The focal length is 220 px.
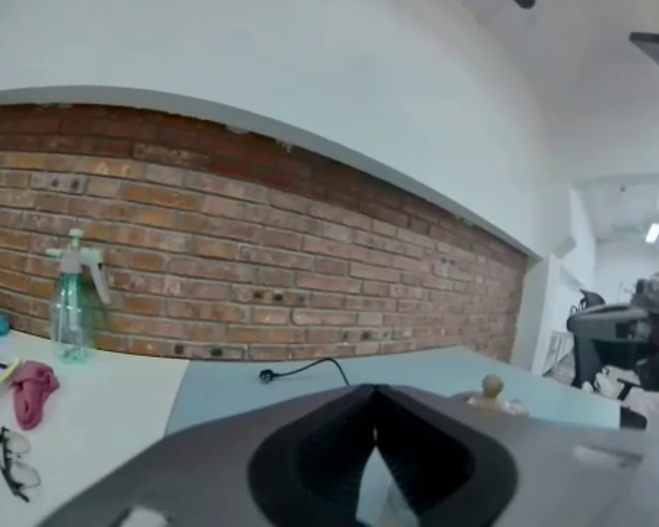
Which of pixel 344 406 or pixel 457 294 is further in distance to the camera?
pixel 457 294

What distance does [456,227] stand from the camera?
95.8 centimetres

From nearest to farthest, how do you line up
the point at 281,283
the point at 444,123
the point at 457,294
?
the point at 281,283 → the point at 444,123 → the point at 457,294

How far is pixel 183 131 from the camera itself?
1.721 ft

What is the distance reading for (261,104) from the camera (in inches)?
19.00

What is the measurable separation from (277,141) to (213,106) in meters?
0.212

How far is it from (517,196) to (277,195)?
1313mm

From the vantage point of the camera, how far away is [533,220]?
113.2cm

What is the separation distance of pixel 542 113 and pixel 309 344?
9.086 ft

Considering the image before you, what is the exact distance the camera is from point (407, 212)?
83.1cm

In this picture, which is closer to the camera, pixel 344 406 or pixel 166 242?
pixel 344 406

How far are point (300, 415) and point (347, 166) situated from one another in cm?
75.5

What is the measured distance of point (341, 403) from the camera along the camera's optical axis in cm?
8.6

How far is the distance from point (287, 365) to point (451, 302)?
809 millimetres

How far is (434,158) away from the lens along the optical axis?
0.708 metres

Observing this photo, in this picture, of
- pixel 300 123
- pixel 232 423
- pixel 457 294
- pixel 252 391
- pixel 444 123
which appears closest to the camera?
pixel 232 423

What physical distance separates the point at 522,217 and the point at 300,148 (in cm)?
130.0

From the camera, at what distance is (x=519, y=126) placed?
106.0 cm

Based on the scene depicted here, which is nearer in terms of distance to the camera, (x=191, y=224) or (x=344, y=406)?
(x=344, y=406)

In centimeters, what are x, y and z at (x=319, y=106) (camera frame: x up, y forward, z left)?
(42.0, 54.0, 3.7)

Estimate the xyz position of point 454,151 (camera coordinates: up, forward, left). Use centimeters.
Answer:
(46.2, 75.6, -48.0)

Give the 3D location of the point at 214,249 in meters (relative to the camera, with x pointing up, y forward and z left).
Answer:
(0.040, 0.578, 0.307)

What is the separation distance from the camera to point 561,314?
7.328 ft
